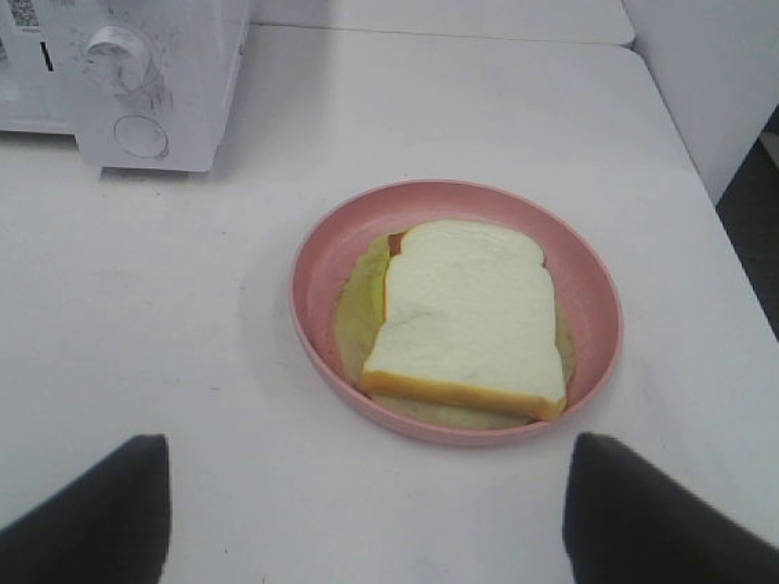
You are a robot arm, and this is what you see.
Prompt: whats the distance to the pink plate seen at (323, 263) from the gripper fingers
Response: Measured at the fingertips, my distance to the pink plate seen at (323, 263) is 35.2 centimetres.

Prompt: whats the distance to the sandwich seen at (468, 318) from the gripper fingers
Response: Measured at the fingertips, my distance to the sandwich seen at (468, 318) is 28.0 centimetres.

